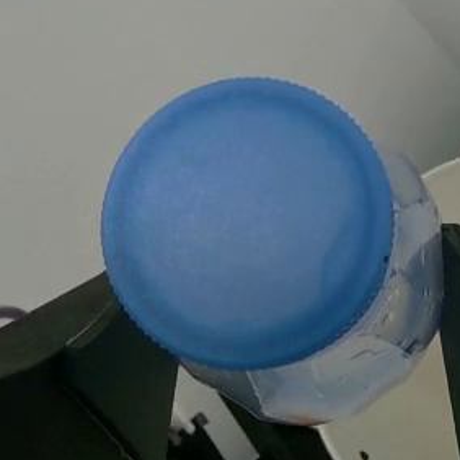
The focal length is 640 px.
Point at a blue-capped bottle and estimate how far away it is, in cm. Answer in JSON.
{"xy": [273, 248], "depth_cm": 7.9}
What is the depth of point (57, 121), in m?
0.615
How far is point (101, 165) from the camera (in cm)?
64.4
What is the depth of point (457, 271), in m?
0.127
